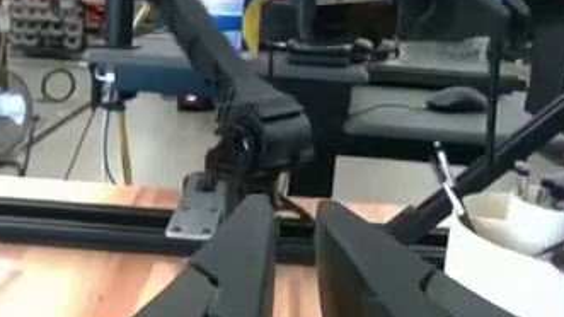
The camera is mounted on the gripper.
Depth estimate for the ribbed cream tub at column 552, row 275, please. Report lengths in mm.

402 mm

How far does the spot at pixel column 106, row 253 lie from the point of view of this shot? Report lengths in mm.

547 mm

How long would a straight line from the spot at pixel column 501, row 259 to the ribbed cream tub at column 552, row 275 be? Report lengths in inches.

1.4 in

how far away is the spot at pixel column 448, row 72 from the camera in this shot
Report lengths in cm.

113.8 cm

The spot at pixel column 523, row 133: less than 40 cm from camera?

nope

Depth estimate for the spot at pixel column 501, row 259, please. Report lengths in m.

0.423 m

